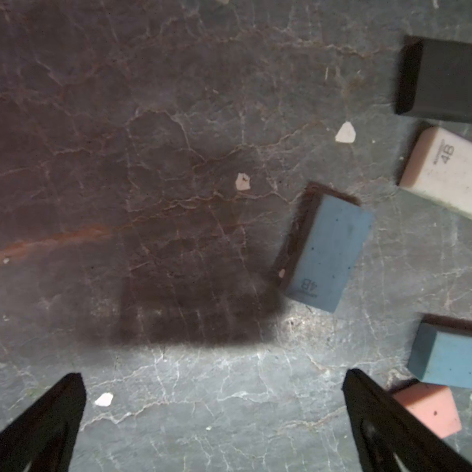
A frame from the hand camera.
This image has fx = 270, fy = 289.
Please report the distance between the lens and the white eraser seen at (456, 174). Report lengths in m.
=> The depth is 0.110 m.
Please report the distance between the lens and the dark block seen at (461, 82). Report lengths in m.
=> The depth is 0.104 m.
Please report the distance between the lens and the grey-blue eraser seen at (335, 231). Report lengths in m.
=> The depth is 0.111 m.
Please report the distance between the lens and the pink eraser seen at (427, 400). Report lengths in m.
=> The depth is 0.127 m.
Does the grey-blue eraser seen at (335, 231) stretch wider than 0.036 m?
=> no
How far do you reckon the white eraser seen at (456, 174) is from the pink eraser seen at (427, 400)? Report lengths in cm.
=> It comes to 9.9 cm.
